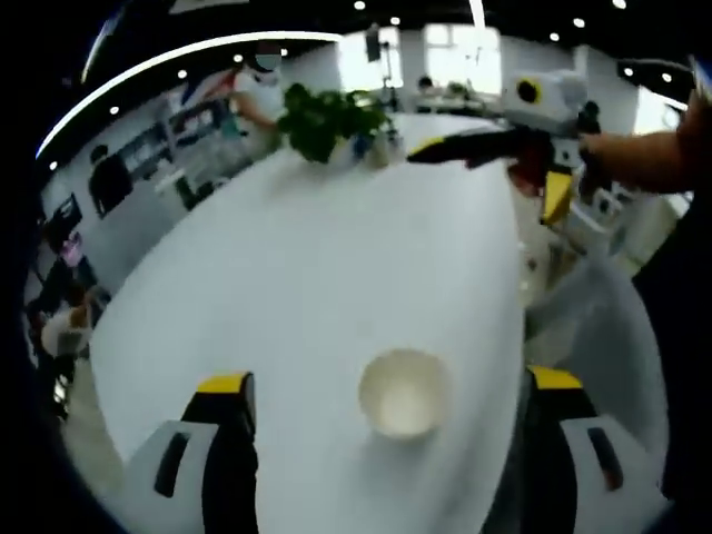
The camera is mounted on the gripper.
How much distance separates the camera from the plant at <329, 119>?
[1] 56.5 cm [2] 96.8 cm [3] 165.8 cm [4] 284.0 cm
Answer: [1] 56.5 cm
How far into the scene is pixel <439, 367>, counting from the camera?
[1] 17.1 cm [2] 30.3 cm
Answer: [1] 17.1 cm
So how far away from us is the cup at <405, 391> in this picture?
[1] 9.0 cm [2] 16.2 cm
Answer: [2] 16.2 cm
